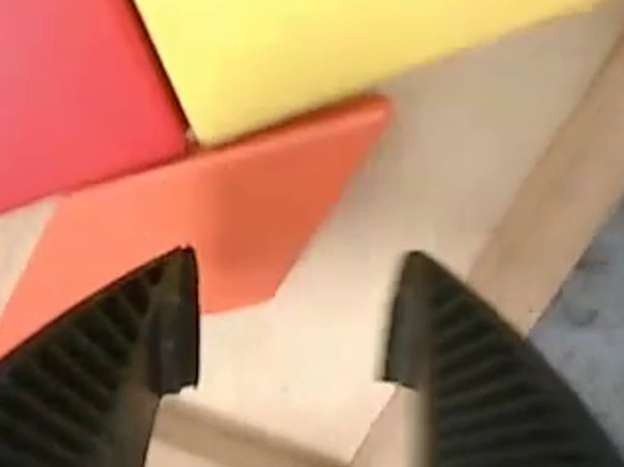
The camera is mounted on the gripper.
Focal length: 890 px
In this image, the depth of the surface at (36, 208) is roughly 0.135 meters.
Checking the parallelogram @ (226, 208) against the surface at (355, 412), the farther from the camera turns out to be the surface at (355, 412).
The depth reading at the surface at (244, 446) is 0.153 meters.
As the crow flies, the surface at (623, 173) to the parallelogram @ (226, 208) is 0.056 meters.
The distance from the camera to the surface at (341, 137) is 0.125 meters.
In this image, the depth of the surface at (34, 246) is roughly 0.137 meters.
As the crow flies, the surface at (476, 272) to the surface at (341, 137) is 0.033 meters.
